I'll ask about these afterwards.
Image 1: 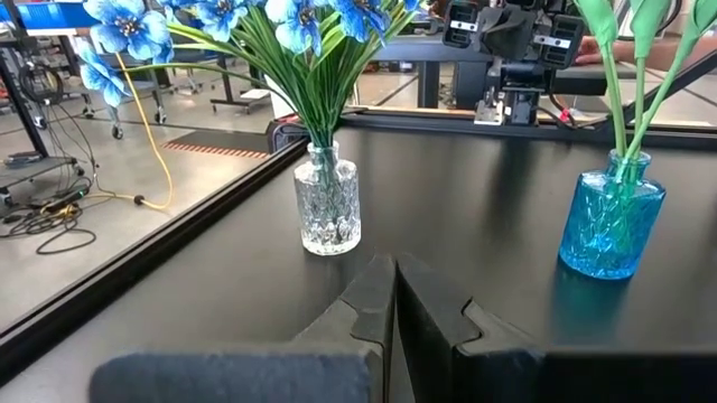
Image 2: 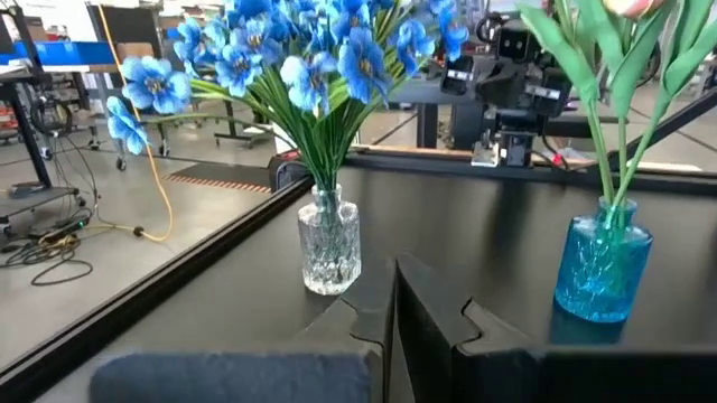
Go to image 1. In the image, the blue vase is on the right.
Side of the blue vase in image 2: right.
